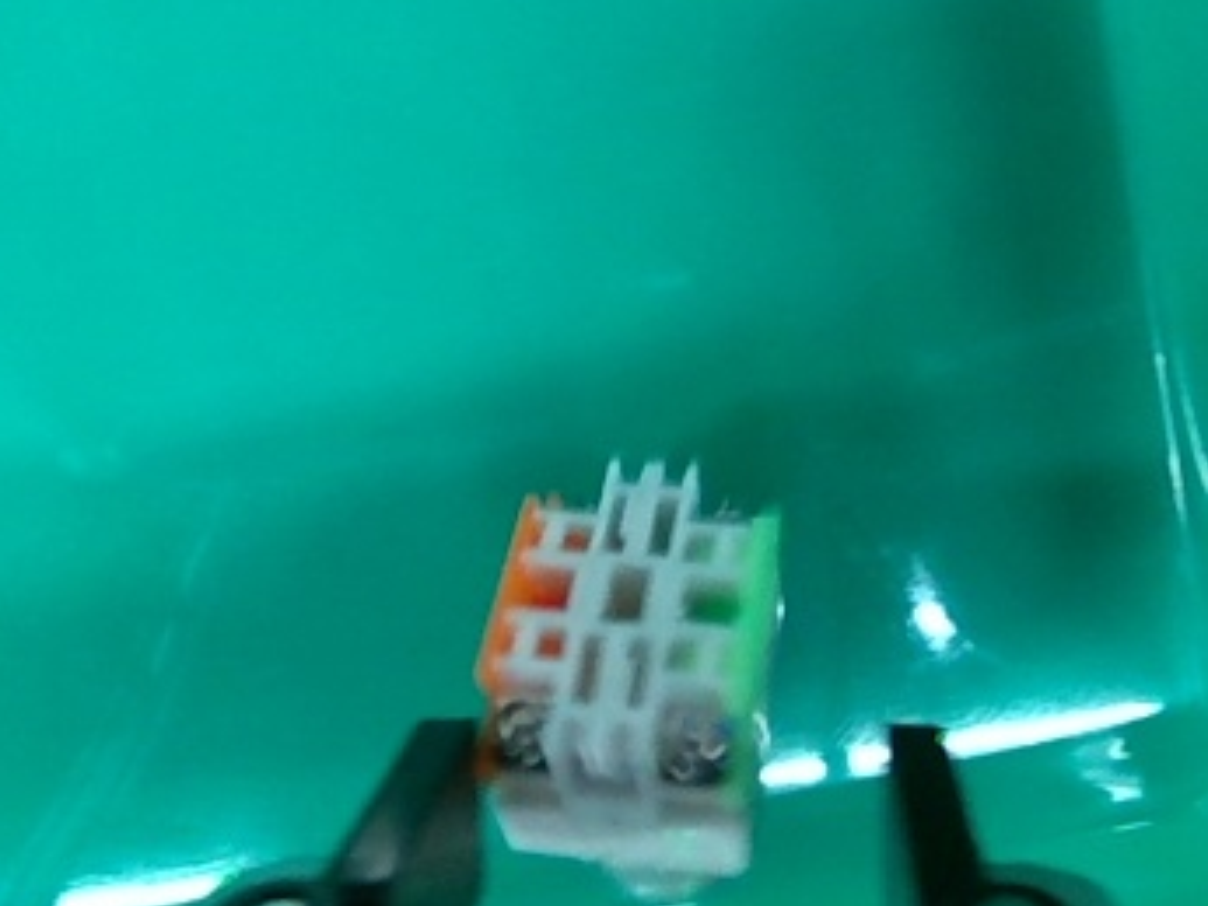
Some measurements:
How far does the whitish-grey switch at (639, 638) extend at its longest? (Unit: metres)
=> 0.049m, roughly.
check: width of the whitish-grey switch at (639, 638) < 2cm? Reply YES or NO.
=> NO
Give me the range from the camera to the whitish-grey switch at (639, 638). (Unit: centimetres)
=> 15.5cm.
